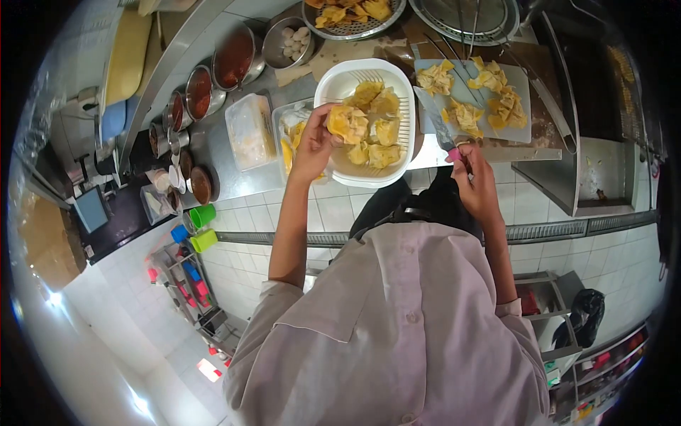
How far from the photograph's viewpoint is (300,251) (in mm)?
438

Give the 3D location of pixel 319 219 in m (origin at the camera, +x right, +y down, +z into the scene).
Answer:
(-0.172, 0.054, 1.763)

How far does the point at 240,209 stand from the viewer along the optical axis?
85.90 inches

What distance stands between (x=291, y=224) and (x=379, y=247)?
7.49 inches

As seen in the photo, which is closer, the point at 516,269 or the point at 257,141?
the point at 257,141

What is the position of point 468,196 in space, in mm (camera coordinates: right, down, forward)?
(216, -28, 324)

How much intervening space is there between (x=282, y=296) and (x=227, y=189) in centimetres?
72.3

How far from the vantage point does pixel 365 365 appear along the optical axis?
16.9 centimetres

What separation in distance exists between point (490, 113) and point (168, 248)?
432.3 cm

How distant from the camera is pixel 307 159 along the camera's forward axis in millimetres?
378

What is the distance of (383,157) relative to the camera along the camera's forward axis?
492 mm

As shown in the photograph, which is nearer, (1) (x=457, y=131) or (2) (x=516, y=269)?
(1) (x=457, y=131)

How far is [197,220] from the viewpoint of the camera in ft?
6.916

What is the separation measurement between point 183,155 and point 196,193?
0.246 metres

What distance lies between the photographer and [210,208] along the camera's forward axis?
7.845 feet

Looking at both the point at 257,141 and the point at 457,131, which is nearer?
the point at 457,131

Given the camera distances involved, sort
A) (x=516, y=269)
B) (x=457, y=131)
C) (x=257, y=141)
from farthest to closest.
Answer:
1. (x=516, y=269)
2. (x=257, y=141)
3. (x=457, y=131)

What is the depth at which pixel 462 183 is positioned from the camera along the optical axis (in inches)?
12.66

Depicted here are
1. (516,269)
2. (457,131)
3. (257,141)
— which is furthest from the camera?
(516,269)

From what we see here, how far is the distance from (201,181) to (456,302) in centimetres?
113.1

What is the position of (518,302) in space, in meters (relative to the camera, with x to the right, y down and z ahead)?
(0.351, 0.178, 0.295)

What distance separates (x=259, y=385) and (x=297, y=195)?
1.068ft

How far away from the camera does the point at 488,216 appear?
0.310 meters
